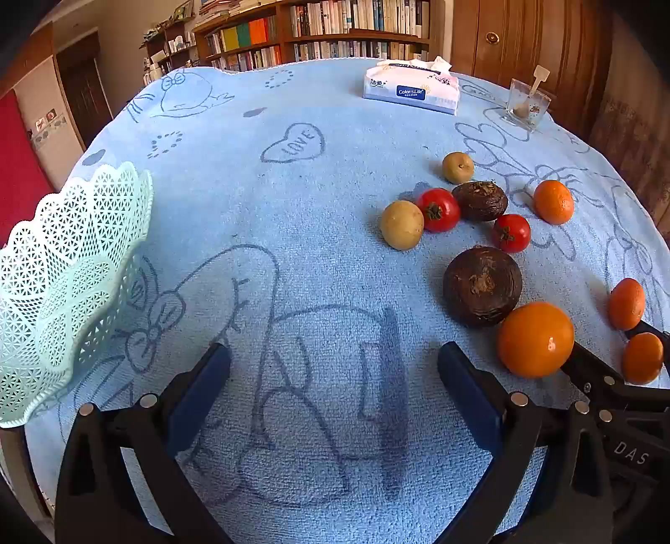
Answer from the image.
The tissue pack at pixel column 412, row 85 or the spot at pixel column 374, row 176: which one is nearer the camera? The spot at pixel column 374, row 176.
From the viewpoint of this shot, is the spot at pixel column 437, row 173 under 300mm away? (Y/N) Y.
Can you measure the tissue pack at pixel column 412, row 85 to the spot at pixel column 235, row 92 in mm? 307mm.
